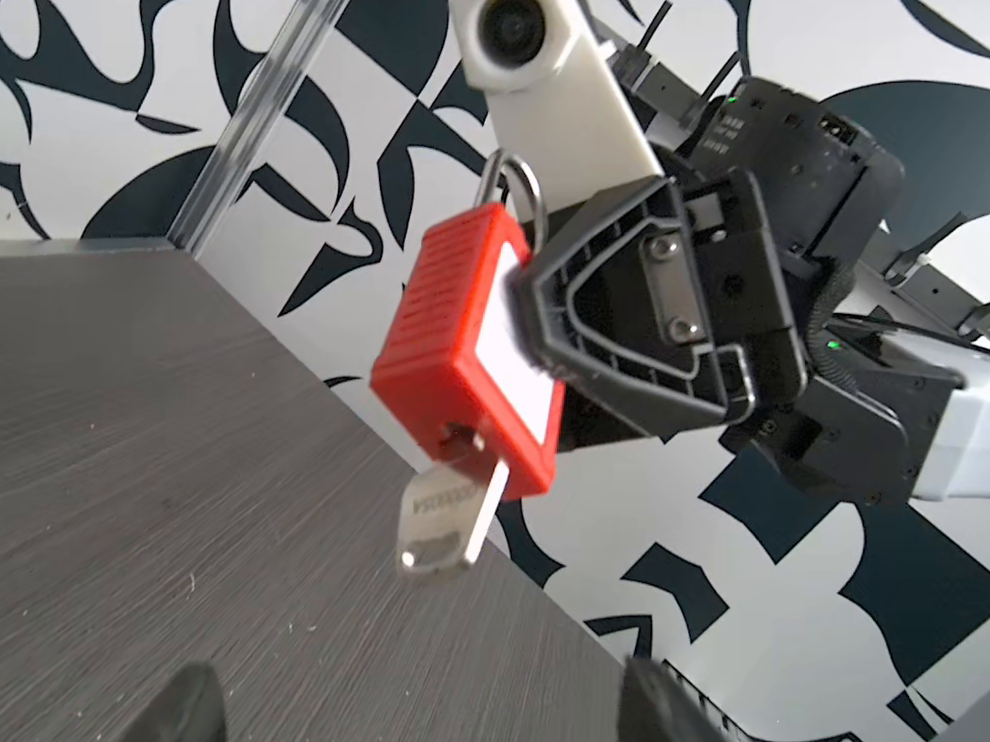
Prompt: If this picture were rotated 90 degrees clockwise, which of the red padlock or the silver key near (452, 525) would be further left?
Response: The silver key

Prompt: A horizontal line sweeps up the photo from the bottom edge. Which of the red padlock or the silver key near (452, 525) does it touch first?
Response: The silver key

